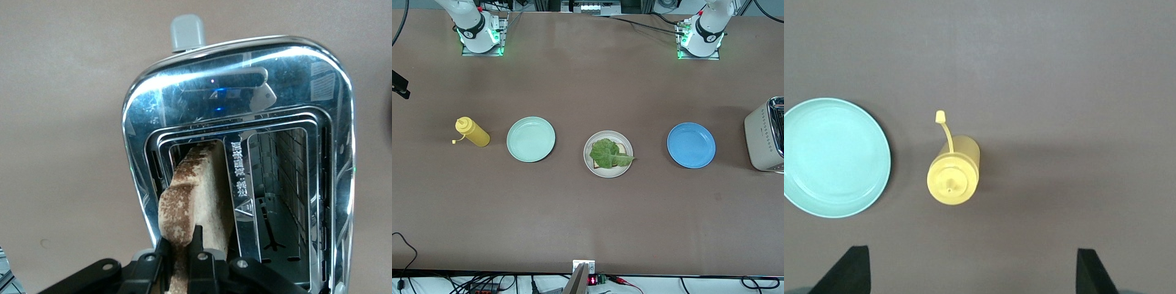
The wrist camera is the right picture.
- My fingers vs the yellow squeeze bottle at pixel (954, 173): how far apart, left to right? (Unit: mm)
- left: 41mm
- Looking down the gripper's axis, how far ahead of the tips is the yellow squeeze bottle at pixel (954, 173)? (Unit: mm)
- ~258mm
